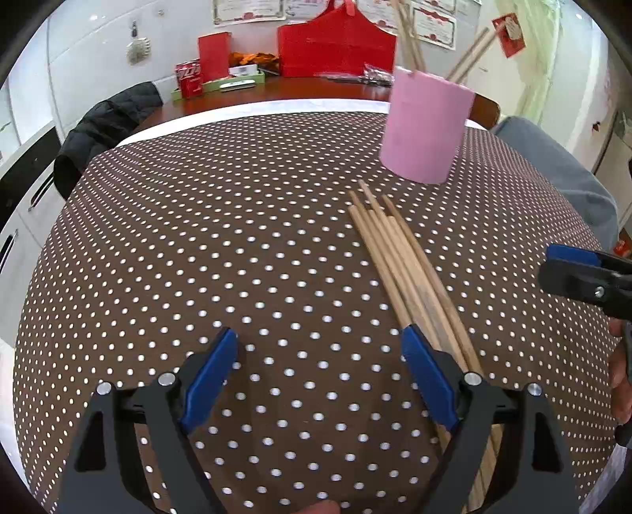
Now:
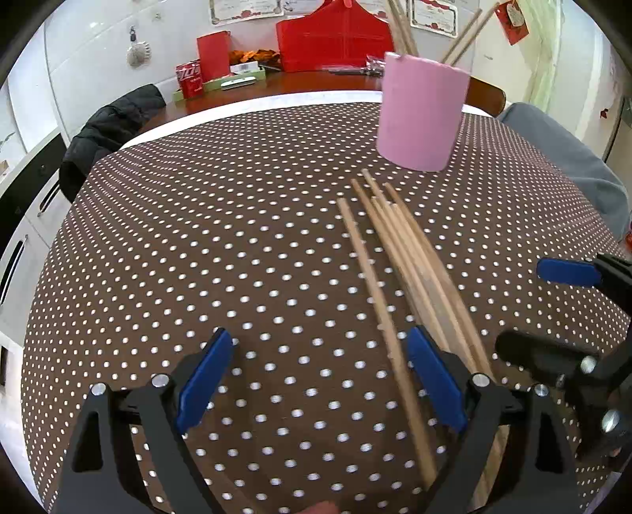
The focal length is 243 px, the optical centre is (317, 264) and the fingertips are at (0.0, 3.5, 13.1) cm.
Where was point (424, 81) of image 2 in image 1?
[433, 97]
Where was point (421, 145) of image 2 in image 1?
[425, 158]
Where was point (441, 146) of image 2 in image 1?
[444, 160]
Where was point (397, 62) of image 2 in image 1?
[408, 77]
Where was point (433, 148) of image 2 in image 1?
[436, 162]
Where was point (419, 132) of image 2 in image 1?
[424, 146]
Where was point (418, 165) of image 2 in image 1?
[421, 178]
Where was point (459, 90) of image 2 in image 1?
[464, 107]
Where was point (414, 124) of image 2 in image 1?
[420, 138]
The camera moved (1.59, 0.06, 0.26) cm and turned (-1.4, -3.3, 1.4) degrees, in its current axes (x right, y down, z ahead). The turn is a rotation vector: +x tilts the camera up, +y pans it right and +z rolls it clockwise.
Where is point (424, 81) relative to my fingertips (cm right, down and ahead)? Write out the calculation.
Same point in image 1: (433, 97)
Lens distortion: too large to triangulate
Estimated depth ≈ 13.7 cm
Right of the camera ≈ 8.4 cm
Down from the camera ≈ -14.4 cm
Offset = (right, down, depth) − fingertips = (8.4, -14.4, 13.7) − (0.0, 3.5, 13.1) = (8.4, -17.9, 0.6) cm
Is that point where the fingertips would close? no
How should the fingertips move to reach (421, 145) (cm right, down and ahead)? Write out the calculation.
Same point in image 1: (425, 158)
Lens distortion: significant, but it mostly cancels in the depth
With the camera's turn undone = (425, 158) rotated by (1.4, 3.3, -1.4) degrees = (441, 145)
Disparity in x = 441 − 421 = 20 px
Pixels from centre = 441 − 317 = 124 px
Depth = (focal length × move right − pixels from centre × move ahead) ÷ disparity = (243 × 1.59 − 124 × 0.26) ÷ 20 = (386.37 − 32.24) ÷ 20 = 354.13 ÷ 20 = 17.7 cm
Right of the camera ≈ 8.9 cm
Down from the camera ≈ -10.2 cm
Offset = (right, down, depth) − fingertips = (8.9, -10.2, 17.7) − (0.0, 3.5, 13.1) = (8.9, -13.7, 4.6) cm
Is that point where the fingertips would close? no
